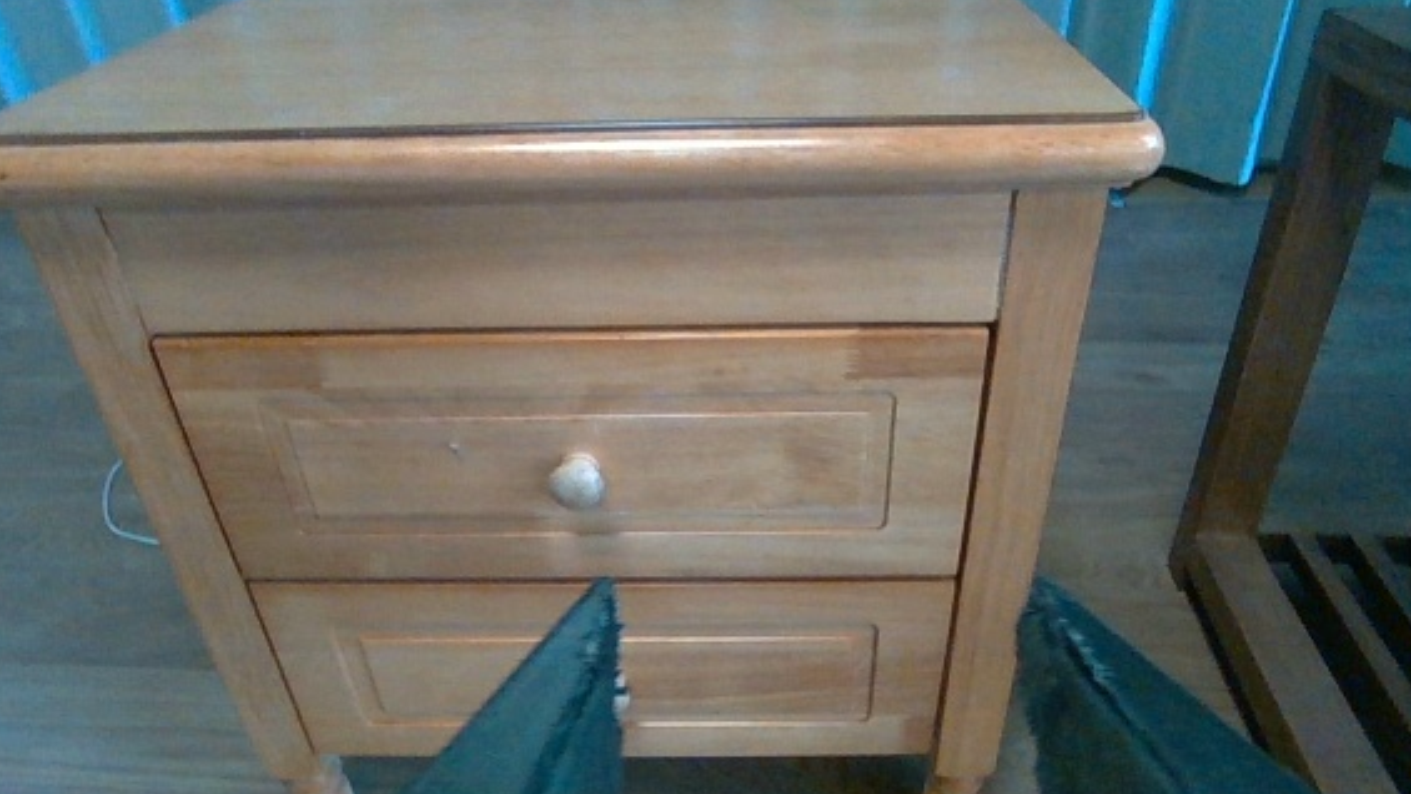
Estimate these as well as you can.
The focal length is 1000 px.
1. If I'm looking through this camera, how far away is the drawer at pixel (805,453)? (Unit: m)
0.461 m
2. The drawer at pixel (805,453), length end to end? (Unit: m)
0.365 m
